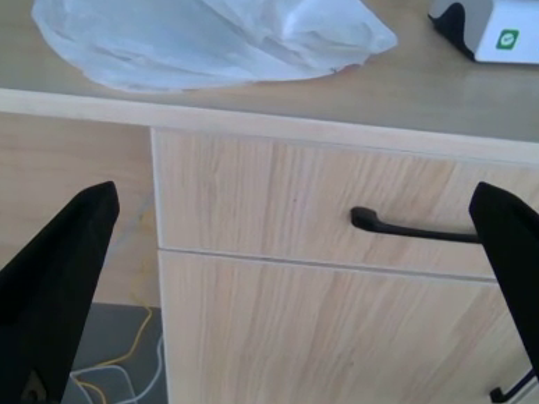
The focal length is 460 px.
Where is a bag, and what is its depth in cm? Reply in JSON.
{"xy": [197, 18], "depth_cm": 27.7}
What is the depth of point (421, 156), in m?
0.319
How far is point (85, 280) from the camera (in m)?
0.105
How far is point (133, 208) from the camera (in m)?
1.023
